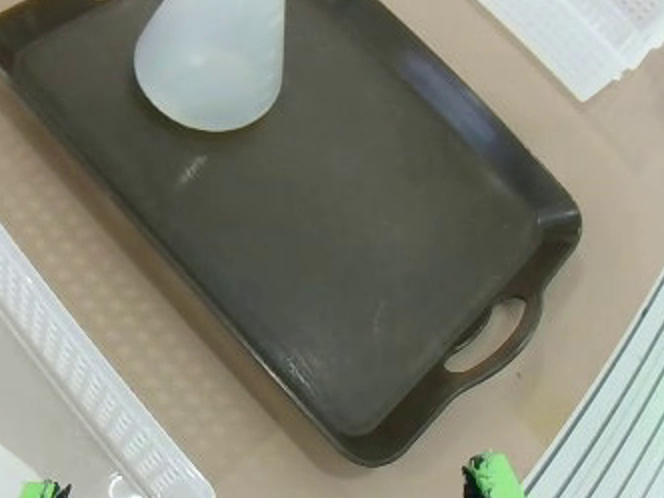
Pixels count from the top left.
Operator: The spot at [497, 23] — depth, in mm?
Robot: Maybe 655 mm.
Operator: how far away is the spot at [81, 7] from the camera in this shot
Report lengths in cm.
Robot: Approximately 48.7 cm.
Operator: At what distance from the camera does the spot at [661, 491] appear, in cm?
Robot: 68.8 cm, roughly.
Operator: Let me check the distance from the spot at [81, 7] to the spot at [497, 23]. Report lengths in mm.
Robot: I get 378 mm.
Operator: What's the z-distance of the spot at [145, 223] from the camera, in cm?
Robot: That's 41.8 cm.
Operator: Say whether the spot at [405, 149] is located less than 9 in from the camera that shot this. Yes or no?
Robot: No.
